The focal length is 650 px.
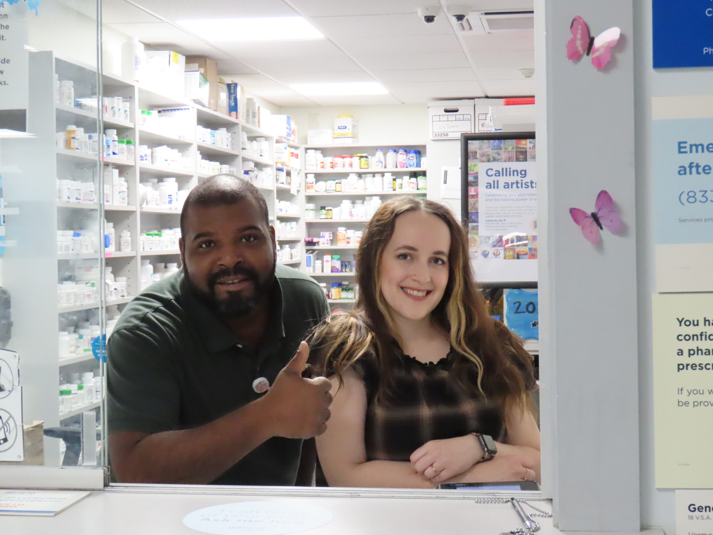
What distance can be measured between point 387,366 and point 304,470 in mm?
651

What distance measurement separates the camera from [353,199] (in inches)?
333

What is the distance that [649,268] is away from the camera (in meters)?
0.65

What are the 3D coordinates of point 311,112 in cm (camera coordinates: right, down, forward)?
(-59, -205, 853)

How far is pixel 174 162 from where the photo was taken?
5047 millimetres

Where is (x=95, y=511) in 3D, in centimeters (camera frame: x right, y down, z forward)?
(-28, 26, 70)

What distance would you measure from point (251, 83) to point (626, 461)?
22.2ft

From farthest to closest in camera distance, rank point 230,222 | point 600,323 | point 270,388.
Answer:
point 230,222 > point 270,388 > point 600,323

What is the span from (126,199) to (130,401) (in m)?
3.12

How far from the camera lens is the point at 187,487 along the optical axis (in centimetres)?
76

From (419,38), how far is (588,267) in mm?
5022

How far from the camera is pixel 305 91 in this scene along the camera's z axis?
7.47 metres

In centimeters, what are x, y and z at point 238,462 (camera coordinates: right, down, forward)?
(-31, 52, 172)

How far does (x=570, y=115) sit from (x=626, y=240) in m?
0.14

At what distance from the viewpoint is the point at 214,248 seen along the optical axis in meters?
1.86

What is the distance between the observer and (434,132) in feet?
26.0

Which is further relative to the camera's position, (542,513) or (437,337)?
(437,337)

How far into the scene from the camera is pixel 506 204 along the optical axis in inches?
112

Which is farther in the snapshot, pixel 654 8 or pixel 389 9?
pixel 389 9

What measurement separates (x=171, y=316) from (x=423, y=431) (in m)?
0.76

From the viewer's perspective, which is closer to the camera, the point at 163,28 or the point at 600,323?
the point at 600,323

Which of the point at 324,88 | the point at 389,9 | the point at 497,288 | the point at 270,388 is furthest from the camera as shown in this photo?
the point at 324,88

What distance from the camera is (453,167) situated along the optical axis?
24.0 ft
